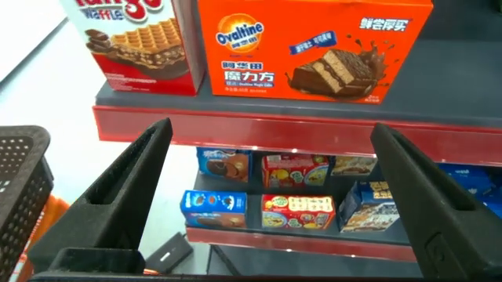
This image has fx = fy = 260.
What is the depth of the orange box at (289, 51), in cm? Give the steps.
True size ≈ 16.5 cm
Edges: (206, 51), (408, 51)
Size in pixels = 408 - 206 = 202 px
Distance = focal length × true size / size in pixels = 260 × 16.5 / 202 = 21.2 cm
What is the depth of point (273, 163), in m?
0.55
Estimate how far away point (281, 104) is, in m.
0.26
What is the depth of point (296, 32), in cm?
20.3
